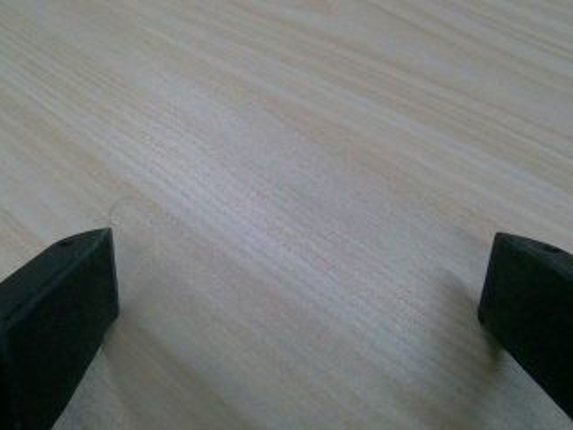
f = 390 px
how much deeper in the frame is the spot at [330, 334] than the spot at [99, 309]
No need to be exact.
around 1 inch
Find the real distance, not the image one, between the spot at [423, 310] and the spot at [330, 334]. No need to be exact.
around 1 inch
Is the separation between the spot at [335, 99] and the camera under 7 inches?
yes
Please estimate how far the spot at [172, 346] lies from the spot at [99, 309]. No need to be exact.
around 1 inch
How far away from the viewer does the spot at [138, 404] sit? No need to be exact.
around 3 inches
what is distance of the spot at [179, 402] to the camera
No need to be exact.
around 3 inches
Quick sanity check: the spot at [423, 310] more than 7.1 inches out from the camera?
no
